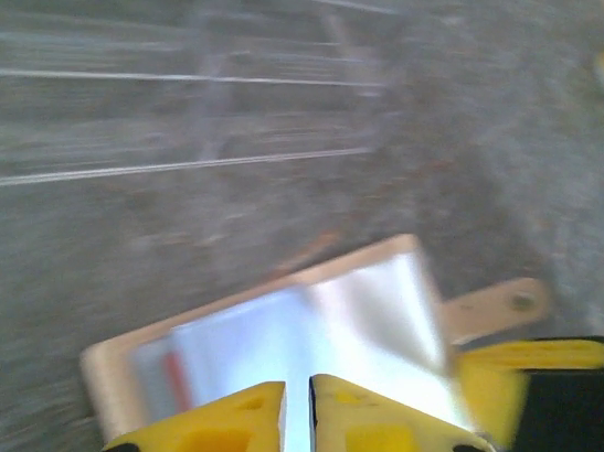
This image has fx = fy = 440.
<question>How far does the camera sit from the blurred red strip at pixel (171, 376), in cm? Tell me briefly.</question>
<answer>13.5 cm.</answer>
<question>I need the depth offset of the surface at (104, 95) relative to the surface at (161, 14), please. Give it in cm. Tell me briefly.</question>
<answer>Approximately -2.5 cm.</answer>
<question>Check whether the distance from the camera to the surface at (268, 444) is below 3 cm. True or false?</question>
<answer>false</answer>
